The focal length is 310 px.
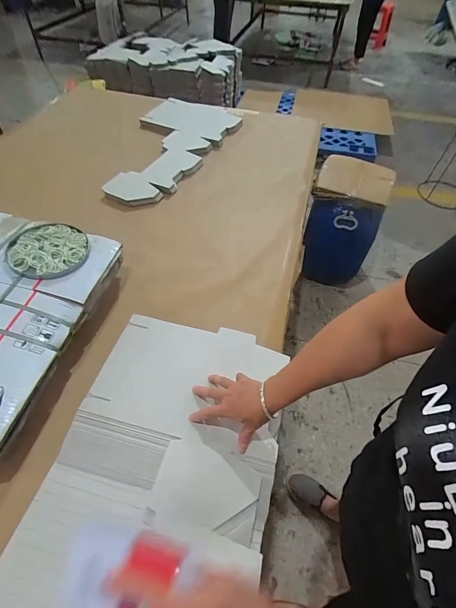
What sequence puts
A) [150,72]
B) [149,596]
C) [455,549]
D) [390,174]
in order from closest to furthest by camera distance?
1. [455,549]
2. [149,596]
3. [390,174]
4. [150,72]

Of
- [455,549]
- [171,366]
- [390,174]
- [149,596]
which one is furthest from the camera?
[390,174]

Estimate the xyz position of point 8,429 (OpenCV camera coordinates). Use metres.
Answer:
(-0.355, 0.202, 0.499)

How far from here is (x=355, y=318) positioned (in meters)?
0.389

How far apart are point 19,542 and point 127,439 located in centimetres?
19.9

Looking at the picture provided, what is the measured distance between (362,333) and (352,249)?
1.415m

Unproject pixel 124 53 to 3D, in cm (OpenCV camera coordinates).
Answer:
(-67.2, -162.6, 200.7)

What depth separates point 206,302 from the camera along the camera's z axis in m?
0.774

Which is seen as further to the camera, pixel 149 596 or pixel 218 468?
pixel 218 468

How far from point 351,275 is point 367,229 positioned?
29.5 cm

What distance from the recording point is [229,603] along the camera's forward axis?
27.2cm

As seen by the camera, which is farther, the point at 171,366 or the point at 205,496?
the point at 171,366

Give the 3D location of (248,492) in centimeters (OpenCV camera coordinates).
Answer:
(3.3, 31.1, 51.1)

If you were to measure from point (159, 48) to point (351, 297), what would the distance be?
205.9 cm

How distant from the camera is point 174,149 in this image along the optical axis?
112.7 cm

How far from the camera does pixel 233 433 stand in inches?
22.38

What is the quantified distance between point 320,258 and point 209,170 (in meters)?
0.816

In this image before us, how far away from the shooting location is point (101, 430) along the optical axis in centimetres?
55.8

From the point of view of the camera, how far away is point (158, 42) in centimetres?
208.5

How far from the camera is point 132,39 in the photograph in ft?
6.941

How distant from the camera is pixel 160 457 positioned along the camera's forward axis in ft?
1.768

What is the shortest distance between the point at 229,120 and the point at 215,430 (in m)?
1.258

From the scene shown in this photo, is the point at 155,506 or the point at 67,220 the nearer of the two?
the point at 155,506
